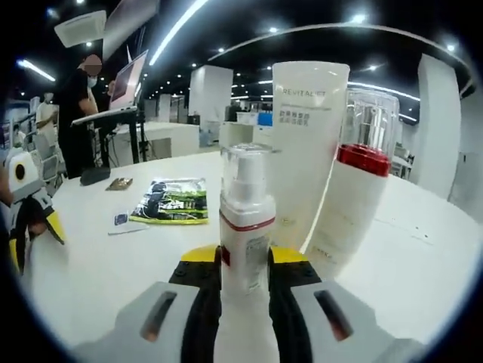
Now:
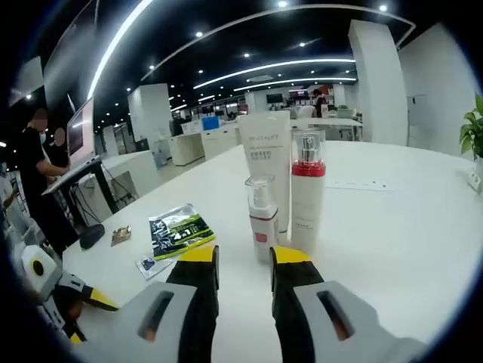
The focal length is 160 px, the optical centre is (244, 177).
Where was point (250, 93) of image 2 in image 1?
hidden
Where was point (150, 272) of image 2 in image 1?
[118, 229]
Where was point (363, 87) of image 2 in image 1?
[422, 129]
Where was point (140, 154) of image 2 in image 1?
[187, 126]
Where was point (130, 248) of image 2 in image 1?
[119, 198]
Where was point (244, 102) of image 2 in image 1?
hidden
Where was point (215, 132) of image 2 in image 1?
[268, 130]
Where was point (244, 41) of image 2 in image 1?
[316, 49]
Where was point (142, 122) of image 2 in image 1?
[200, 99]
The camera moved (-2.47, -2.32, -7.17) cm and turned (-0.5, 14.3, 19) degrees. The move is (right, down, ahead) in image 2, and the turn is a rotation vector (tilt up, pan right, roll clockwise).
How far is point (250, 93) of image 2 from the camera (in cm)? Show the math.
In image 1: hidden, so can't triangulate
Estimated depth ≈ 504.8 cm
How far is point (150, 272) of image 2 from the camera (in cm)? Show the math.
In image 1: (118, 229)
Lens distortion: too large to triangulate
Estimated depth ≈ 18.6 cm
